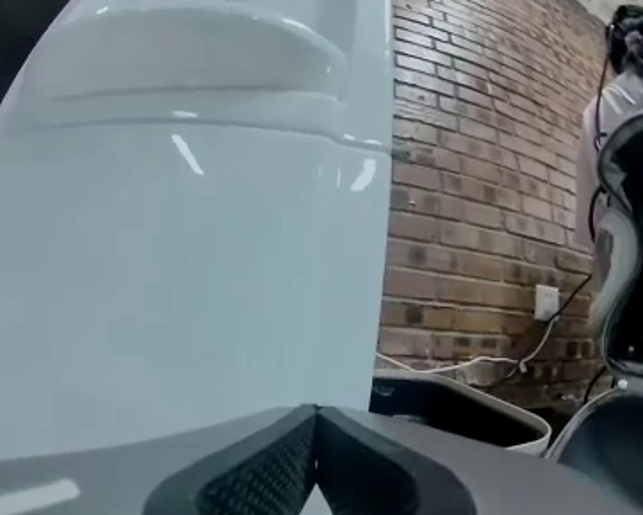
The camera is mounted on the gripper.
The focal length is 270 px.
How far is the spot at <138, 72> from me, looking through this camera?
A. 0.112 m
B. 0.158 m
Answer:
A
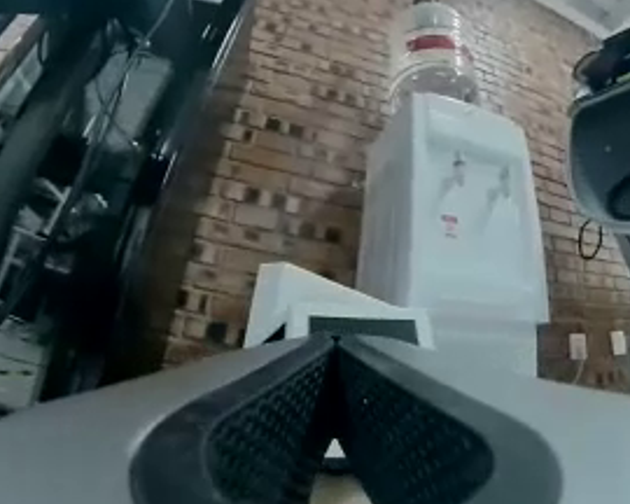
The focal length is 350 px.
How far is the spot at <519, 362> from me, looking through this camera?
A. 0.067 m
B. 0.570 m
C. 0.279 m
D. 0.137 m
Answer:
B
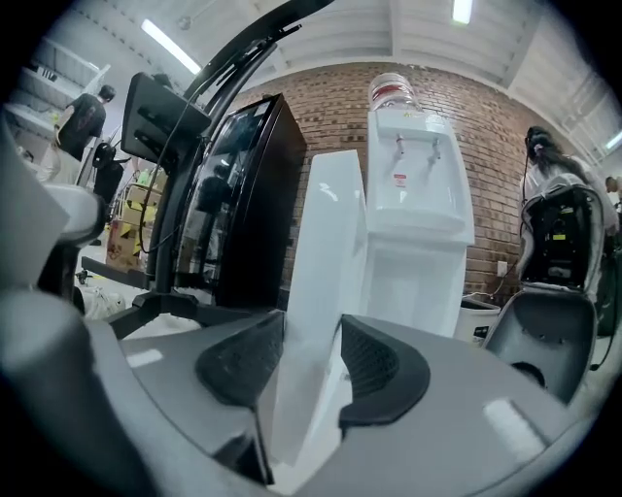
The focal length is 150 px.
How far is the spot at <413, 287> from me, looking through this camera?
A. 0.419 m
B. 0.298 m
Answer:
B
